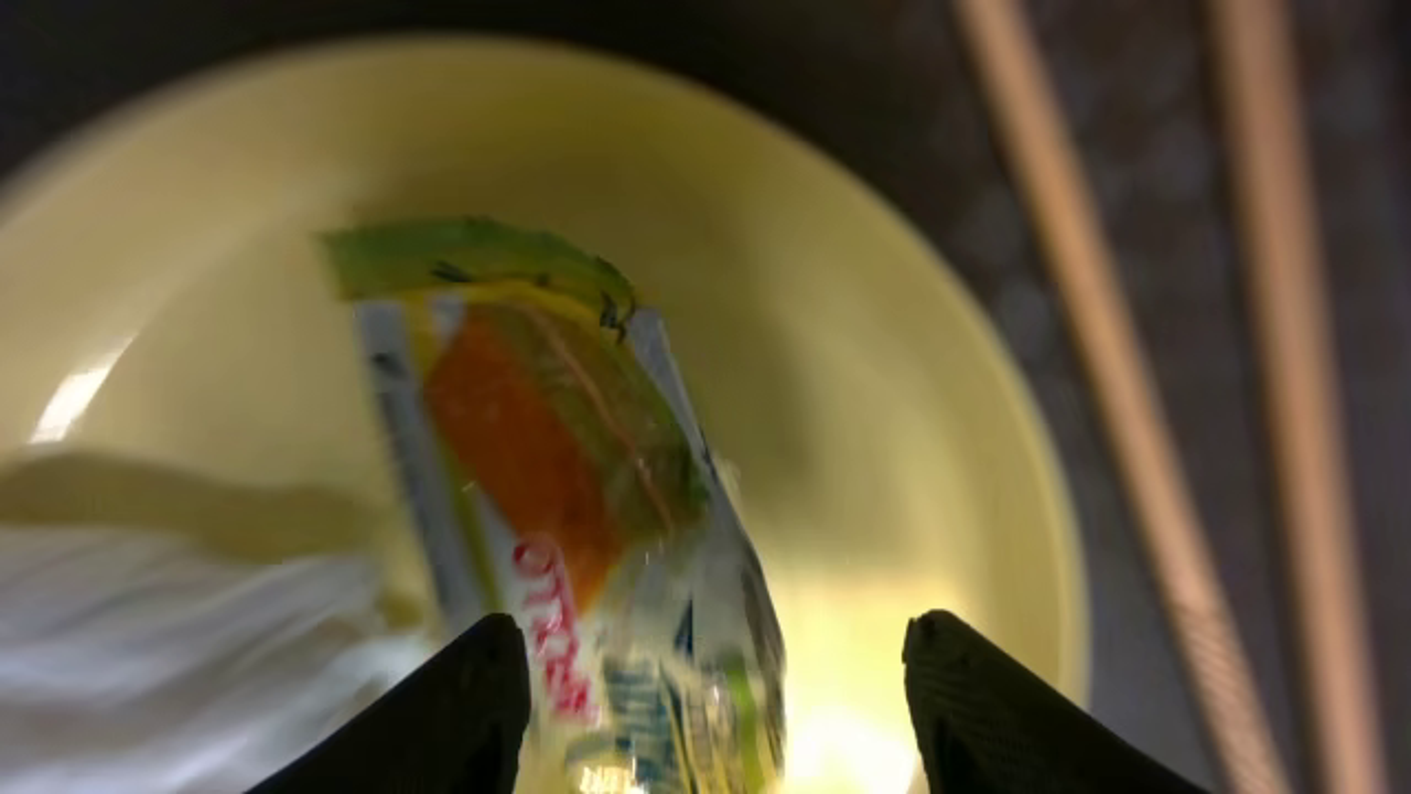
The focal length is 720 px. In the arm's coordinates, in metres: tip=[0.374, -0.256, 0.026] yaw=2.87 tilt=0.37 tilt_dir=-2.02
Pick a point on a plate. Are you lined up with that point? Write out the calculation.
Plate: at (188, 422)
Going straight down, the gripper lands at: (694, 586)
Gap right in the picture ≈ -0.081 m
Gap up in the picture ≈ 0.027 m
Picture right, in the arm's axes = (cos(yaw), sin(yaw)) = (cos(2.87), sin(2.87)) = (-0.963, 0.268)
Picture up, in the arm's axes = (-sin(yaw), cos(yaw)) = (-0.268, -0.963)
Move = gap right × picture right + gap up × picture up = -0.081 × (-0.963, 0.268) + 0.027 × (-0.268, -0.963) = (0.071, -0.048) m
Target = tip + move = (0.374, -0.256) + (0.071, -0.048) = (0.445, -0.304) m
Length of the move = √(0.071² + (-0.048)²) = 0.086 m
Lined up (within 0.02 m)? 0.086 ≥ 0.02, so no
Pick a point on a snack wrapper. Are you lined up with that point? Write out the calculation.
Snack wrapper: at (576, 521)
Going straight down, the gripper lands at: (694, 586)
Gap right in the picture ≈ -0.018 m
Gap up in the picture ≈ 0.014 m
Picture right, in the arm's axes = (cos(yaw), sin(yaw)) = (cos(2.87), sin(2.87)) = (-0.963, 0.268)
Picture up, in the arm's axes = (-sin(yaw), cos(yaw)) = (-0.268, -0.963)
Move = gap right × picture right + gap up × picture up = -0.018 × (-0.963, 0.268) + 0.014 × (-0.268, -0.963) = (0.014, -0.018) m
Target = tip + move = (0.374, -0.256) + (0.014, -0.018) = (0.388, -0.274) m
Length of the move = √(0.014² + (-0.018)²) = 0.023 m
Lined up (within 0.02 m)? 0.023 ≥ 0.02, so no
